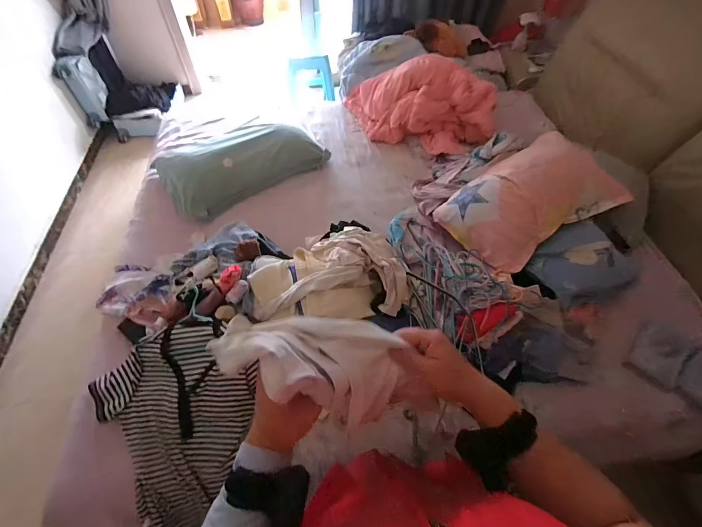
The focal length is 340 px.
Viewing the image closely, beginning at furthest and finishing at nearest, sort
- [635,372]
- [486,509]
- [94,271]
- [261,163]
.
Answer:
1. [94,271]
2. [261,163]
3. [635,372]
4. [486,509]

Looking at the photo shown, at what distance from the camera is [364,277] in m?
1.097

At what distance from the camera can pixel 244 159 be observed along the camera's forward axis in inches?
58.59

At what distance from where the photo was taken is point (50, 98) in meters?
2.039

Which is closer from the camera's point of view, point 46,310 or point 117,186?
point 46,310

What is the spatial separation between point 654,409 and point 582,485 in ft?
1.169

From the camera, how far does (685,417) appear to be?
1128 mm

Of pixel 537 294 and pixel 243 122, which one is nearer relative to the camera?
pixel 537 294

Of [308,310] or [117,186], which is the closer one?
[308,310]

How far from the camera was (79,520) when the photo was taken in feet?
3.472

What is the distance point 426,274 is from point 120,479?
1.296m

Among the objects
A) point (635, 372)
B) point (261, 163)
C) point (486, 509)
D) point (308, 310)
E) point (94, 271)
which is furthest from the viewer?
point (94, 271)

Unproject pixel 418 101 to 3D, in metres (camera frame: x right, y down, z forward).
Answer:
(0.311, -0.745, 1.547)

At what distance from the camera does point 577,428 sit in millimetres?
1142

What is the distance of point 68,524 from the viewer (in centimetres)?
103.5

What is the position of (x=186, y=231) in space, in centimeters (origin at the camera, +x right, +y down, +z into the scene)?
(-69.0, -13.2, 141.2)

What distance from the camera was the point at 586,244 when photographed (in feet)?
4.049

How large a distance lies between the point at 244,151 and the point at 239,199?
0.693ft

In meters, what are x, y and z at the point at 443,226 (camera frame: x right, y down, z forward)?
(0.372, -0.148, 1.356)

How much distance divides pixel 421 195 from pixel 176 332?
3.636ft

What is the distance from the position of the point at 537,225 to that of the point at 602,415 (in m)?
0.671

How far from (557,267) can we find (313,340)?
3.379ft

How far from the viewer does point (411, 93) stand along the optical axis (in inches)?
63.75
